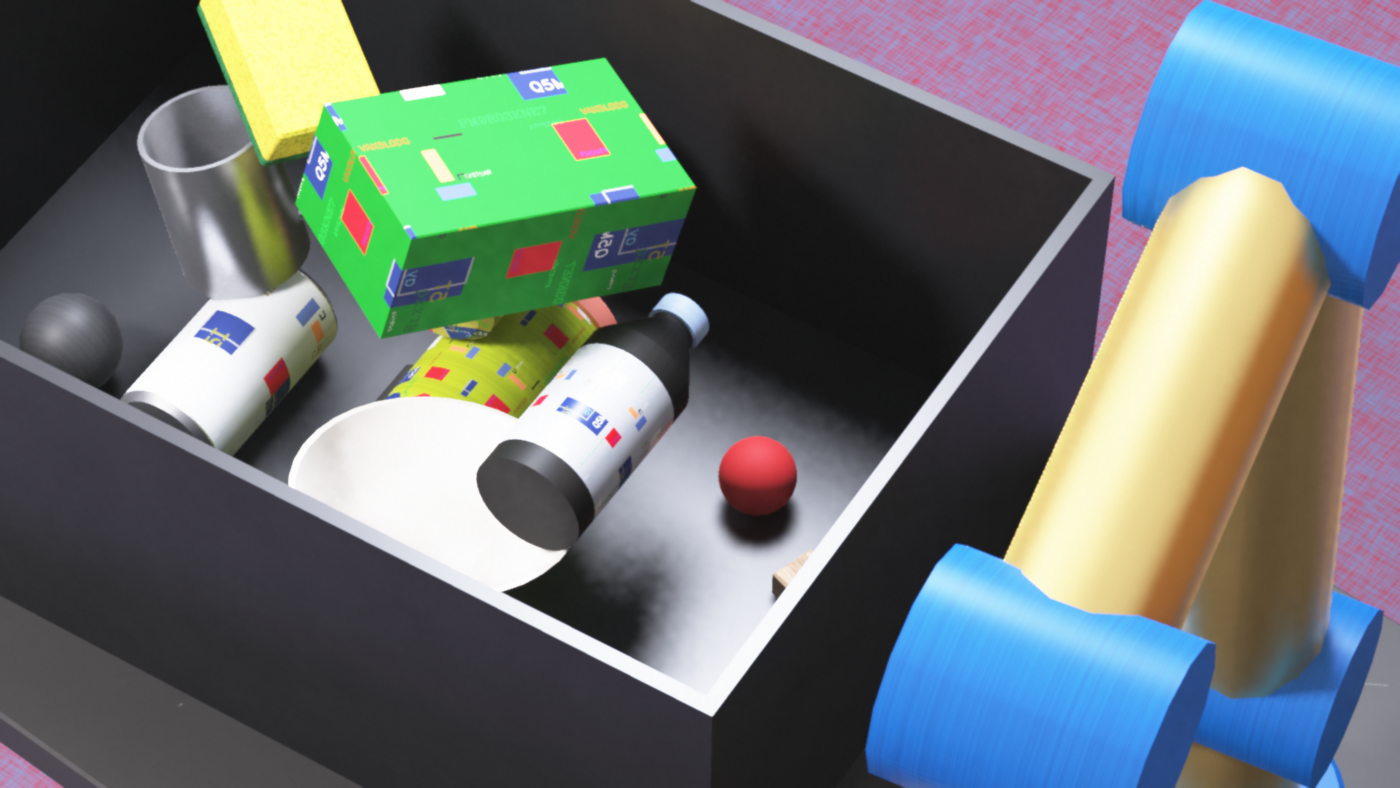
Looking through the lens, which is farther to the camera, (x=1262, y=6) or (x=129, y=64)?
(x=1262, y=6)

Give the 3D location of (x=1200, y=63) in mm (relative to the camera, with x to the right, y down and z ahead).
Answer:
(196, -129, 1717)

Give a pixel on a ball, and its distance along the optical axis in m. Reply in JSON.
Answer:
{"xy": [757, 475], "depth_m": 2.358}

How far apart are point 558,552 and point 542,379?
0.459ft

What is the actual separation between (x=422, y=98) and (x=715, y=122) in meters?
0.216

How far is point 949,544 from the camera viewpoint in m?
2.275

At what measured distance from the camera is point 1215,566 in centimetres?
200.1

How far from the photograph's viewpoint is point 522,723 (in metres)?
2.141

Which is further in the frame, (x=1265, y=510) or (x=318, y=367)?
(x=318, y=367)

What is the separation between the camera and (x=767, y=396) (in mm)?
2443

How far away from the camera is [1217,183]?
171.0 centimetres

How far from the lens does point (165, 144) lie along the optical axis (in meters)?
2.393

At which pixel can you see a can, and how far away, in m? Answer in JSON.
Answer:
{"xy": [237, 362], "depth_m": 2.375}

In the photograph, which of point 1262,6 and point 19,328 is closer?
point 19,328

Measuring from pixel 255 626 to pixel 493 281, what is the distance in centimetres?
21.2

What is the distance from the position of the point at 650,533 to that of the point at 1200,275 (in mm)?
734

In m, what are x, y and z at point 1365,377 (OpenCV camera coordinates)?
(0.554, -0.014, 3.651)

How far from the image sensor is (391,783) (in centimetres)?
225.7

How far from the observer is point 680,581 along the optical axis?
2.360m
